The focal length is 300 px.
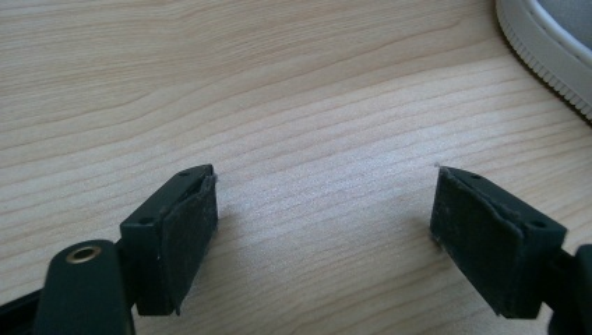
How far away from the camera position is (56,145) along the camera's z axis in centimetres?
11.9

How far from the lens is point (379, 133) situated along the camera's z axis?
0.123 meters

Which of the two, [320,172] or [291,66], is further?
[291,66]

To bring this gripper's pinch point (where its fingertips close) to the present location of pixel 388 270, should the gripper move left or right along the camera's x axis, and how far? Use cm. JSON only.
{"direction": "right", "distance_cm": 2.0}

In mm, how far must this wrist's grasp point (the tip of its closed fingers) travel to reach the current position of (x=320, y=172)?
6

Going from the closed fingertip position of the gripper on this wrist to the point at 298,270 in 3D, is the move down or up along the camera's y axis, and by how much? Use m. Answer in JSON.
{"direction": "down", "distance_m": 0.026}

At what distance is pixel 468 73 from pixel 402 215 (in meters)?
0.081

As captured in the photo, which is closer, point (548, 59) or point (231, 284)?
point (231, 284)

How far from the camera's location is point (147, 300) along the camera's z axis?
66 mm

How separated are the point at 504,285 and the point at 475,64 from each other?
114 millimetres

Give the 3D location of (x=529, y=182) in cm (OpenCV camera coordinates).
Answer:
(8.8, 0.5, 11.3)

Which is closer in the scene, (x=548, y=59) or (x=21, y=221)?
(x=21, y=221)

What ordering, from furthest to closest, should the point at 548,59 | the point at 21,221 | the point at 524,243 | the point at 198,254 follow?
the point at 548,59, the point at 21,221, the point at 198,254, the point at 524,243

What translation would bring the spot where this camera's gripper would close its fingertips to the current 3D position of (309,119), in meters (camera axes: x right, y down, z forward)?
(-0.004, -0.028, 0.013)

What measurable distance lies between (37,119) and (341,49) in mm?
137

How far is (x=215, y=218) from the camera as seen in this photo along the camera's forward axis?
4.05 inches

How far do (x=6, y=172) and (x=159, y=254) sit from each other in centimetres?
9.7

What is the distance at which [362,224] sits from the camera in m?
0.105

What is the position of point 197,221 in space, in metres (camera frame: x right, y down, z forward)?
(-0.026, 0.014, 0.079)

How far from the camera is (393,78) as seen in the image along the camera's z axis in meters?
0.138

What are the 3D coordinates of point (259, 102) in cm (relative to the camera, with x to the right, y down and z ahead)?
(-1.6, -2.8, 13.1)

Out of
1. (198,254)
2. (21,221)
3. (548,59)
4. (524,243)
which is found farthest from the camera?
(548,59)

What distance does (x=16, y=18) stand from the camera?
6.17 inches

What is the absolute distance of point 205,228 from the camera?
0.274 feet

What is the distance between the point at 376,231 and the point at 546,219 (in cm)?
4.9

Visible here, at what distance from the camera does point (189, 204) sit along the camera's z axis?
0.245 feet
